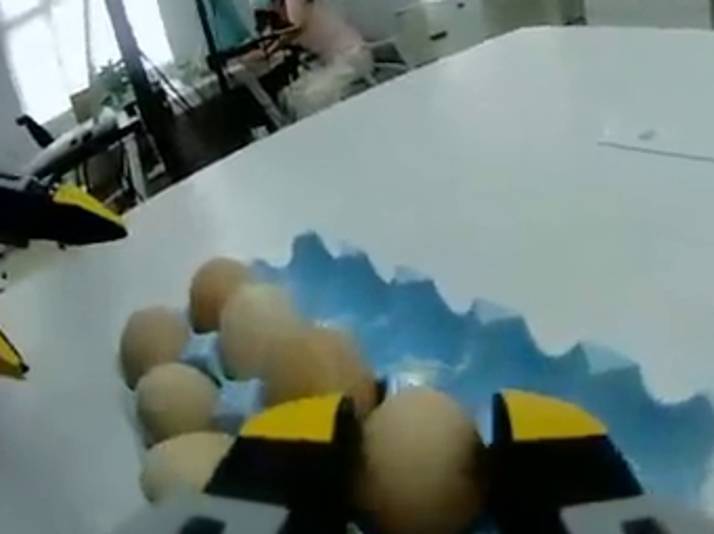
the surface at (631, 409) depth (from camera) (inches): 5
camera-to-surface at (537, 13) distance (inches): 110
less depth (the surface at (645, 302) vs the surface at (472, 68)): surface at (645, 302)
